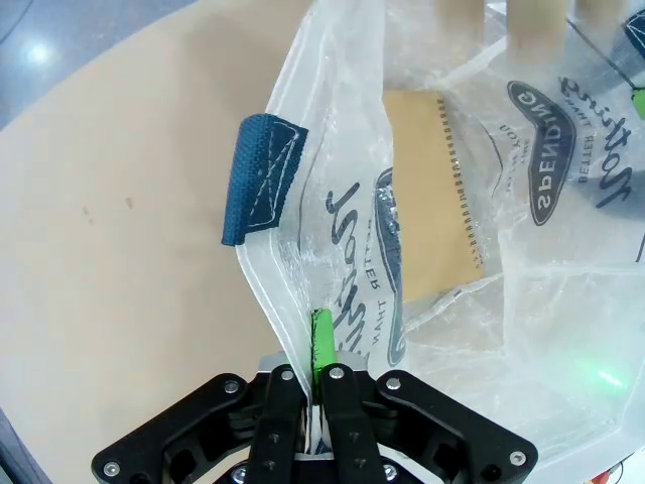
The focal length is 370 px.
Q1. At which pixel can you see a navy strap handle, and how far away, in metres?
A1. (260, 179), 0.104 m

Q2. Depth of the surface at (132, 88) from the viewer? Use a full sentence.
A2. Measured from the camera, the surface at (132, 88) is 0.343 m away.

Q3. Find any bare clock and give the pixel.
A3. I don't see any bare clock in this image.

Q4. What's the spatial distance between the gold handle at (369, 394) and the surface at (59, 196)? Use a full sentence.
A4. No gold handle in view, so I can't say.

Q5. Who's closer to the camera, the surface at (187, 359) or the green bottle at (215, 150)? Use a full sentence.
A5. I don't see any green bottle in this image.

